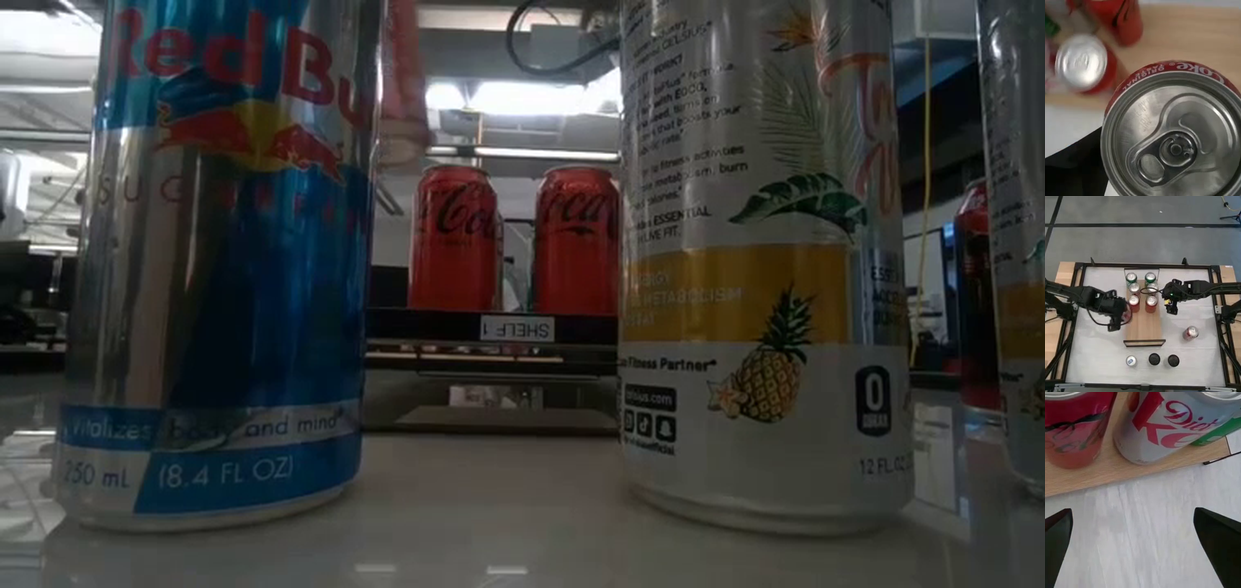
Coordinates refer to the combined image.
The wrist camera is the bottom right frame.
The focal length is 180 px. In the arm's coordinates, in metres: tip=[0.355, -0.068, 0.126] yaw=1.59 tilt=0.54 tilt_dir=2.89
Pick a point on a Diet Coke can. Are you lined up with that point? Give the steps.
Diet Coke can: pixel (1172, 424)
Spot straight below the gripper: (1110, 518)
Error right in the image ≈ 0.020 m
Error up in the image ≈ 0.056 m
Image right, in the arm's axes = (cos(yaw), sin(yaw)) = (cos(1.59), sin(1.59)) = (-0.019, 1.000)
Image up, in the arm's axes = (-sin(yaw), cos(yaw)) = (-1.000, -0.019)
Move = error right × image right + error up × image up = 0.020 × (-0.019, 1.000) + 0.056 × (-1.000, -0.019) = (-0.056, 0.019) m
Target = tip + move = (0.355, -0.068) + (-0.056, 0.019) = (0.299, -0.049) m
Length of the move = √((-0.056)² + 0.019²) = 0.059 m
Lined up (within 0.02 m)? 0.059 ≥ 0.02, so no
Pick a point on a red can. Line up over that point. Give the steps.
Red can: pixel (1066, 430)
Spot straight below the gripper: (1110, 518)
Error right in the image ≈ -0.041 m
Error up in the image ≈ 0.046 m
Image right, in the arm's axes = (cos(yaw), sin(yaw)) = (cos(1.59), sin(1.59)) = (-0.019, 1.000)
Image up, in the arm's axes = (-sin(yaw), cos(yaw)) = (-1.000, -0.019)
Move = error right × image right + error up × image up = -0.041 × (-0.019, 1.000) + 0.046 × (-1.000, -0.019) = (-0.045, -0.042) m
Target = tip + move = (0.355, -0.068) + (-0.045, -0.042) = (0.310, -0.110) m
Length of the move = √((-0.045)² + (-0.042)²) = 0.062 m
Already lined up (within 0.02 m)? 0.062 ≥ 0.02, so no
